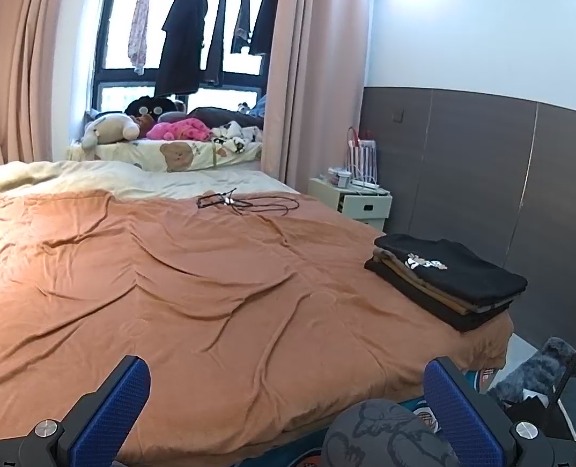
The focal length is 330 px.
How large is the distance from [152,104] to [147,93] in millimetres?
276

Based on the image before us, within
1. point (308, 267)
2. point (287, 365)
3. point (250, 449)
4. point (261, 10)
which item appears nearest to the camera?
point (250, 449)

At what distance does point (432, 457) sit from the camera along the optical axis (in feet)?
0.803

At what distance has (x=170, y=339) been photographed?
19.41 inches

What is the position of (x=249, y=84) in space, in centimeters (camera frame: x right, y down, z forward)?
(-32.2, -128.9, 261.6)

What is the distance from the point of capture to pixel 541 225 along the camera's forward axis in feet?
3.759

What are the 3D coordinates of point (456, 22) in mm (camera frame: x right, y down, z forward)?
(947, -1218, 1400)

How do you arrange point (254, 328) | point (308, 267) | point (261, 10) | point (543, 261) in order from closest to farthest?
1. point (254, 328)
2. point (308, 267)
3. point (543, 261)
4. point (261, 10)

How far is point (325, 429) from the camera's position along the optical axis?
45.4cm

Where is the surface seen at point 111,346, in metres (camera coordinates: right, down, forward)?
(-0.287, 0.179, 0.457)

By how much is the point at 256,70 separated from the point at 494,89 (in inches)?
76.73

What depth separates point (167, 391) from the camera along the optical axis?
381mm

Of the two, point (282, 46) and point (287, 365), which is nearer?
point (287, 365)

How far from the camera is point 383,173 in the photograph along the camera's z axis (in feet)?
6.830

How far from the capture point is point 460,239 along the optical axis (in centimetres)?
156.3

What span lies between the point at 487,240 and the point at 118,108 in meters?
2.632

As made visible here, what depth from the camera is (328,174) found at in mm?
1989

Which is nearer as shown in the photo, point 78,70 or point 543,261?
point 543,261

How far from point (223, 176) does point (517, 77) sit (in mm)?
1624

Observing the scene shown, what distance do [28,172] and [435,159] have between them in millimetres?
2029

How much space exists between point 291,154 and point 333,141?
322mm

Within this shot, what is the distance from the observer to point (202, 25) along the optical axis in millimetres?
1854
